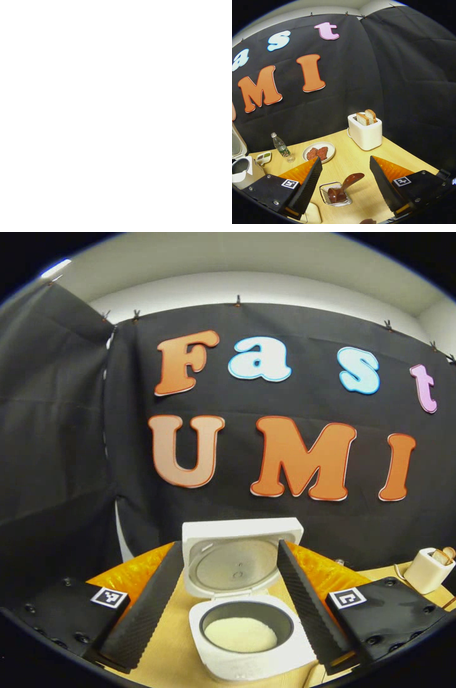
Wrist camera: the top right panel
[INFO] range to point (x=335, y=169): 349mm
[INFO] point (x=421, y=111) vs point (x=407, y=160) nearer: point (x=407, y=160)
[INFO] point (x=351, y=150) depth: 454mm
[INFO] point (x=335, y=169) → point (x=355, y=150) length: 145mm
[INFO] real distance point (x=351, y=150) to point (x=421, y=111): 514mm
